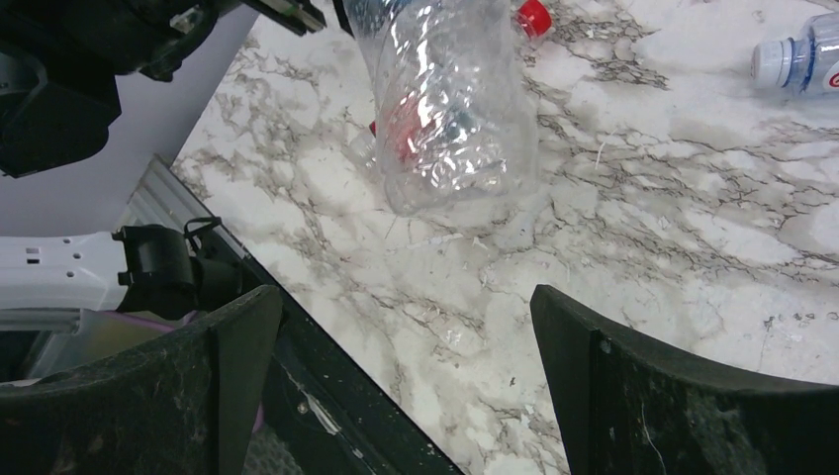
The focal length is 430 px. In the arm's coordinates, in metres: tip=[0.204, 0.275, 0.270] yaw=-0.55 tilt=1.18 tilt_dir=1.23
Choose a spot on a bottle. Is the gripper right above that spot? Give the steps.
Bottle: pixel (793, 63)
Going straight down, the gripper lands at: (545, 326)
Error right in the picture ≈ 0.191 m
Error up in the picture ≈ 0.169 m
Picture right, in the arm's axes = (cos(yaw), sin(yaw)) = (cos(-0.55), sin(-0.55)) = (0.853, -0.523)
Picture up, in the arm's axes = (-sin(yaw), cos(yaw)) = (0.523, 0.853)
Move = error right × picture right + error up × picture up = 0.191 × (0.853, -0.523) + 0.169 × (0.523, 0.853) = (0.251, 0.044) m
New position = tip + move = (0.204, 0.275) + (0.251, 0.044) = (0.455, 0.319) m
Distance to move = √(0.251² + 0.044²) = 0.255 m
Lined up (within 0.02 m)? 0.255 ≥ 0.02, so no
